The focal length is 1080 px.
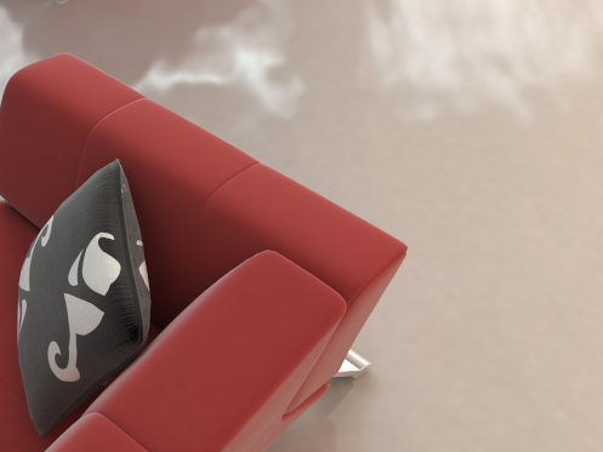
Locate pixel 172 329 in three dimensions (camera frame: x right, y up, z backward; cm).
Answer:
(-22, -18, -183)

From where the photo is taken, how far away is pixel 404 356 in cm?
260

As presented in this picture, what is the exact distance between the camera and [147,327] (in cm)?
186

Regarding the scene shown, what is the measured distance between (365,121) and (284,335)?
133 cm

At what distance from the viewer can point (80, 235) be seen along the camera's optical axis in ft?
6.42

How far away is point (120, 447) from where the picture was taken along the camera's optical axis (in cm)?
168

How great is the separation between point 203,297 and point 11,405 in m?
0.52

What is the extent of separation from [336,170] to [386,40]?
0.51 m

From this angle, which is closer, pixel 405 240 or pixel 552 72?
pixel 405 240

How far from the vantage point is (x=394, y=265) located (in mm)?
1931

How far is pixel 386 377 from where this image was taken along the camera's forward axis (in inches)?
101

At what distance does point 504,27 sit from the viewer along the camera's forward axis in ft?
10.6

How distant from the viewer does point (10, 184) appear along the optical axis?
7.56 feet

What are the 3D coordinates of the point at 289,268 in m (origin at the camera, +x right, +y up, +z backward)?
(-0.02, -0.07, -1.87)

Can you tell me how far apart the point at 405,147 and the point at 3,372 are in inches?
51.6

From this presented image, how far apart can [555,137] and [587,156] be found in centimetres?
10

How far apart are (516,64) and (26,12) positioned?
1488mm

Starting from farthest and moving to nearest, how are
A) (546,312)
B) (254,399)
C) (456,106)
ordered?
(456,106) > (546,312) > (254,399)

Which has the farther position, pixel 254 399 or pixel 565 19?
pixel 565 19

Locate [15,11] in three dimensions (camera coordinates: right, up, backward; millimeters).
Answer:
(-896, 673, -3275)

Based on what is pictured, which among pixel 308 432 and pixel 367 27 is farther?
pixel 367 27

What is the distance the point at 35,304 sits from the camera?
203 centimetres

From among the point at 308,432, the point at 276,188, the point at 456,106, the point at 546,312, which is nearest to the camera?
the point at 276,188
